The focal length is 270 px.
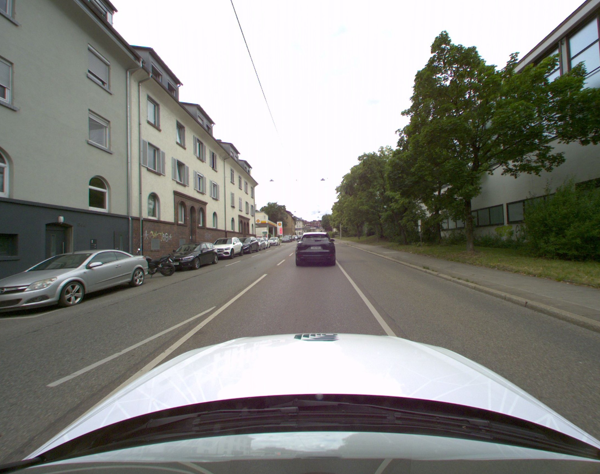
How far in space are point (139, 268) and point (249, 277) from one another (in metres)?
4.02

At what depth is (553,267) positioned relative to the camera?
25.1 feet

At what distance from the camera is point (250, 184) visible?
43841mm

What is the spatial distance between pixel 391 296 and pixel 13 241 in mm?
12852

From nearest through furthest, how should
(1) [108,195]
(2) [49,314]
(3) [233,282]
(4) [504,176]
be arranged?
(2) [49,314], (3) [233,282], (1) [108,195], (4) [504,176]

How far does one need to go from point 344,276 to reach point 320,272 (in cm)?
153

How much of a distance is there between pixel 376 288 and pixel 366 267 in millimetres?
4411

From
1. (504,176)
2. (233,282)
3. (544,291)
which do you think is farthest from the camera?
(504,176)

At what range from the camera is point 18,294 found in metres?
6.39

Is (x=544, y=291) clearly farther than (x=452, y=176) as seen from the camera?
No

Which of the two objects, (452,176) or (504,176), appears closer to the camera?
(452,176)

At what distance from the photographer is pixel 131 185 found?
15823 mm

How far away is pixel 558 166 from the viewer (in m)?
12.8

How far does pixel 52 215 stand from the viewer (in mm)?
11051

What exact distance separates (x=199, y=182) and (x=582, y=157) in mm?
26456

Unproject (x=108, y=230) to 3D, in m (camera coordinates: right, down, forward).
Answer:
(-9.63, -0.34, 13.85)

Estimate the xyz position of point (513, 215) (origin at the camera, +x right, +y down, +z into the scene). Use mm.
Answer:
(13541, -1352, 16182)

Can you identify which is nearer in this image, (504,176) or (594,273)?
(594,273)

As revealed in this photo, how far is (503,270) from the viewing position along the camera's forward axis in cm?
869

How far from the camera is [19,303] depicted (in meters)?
6.41

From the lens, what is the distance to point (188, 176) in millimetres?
22773

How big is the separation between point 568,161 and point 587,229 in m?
6.35

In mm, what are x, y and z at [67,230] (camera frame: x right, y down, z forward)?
(-10015, -274, 11958)
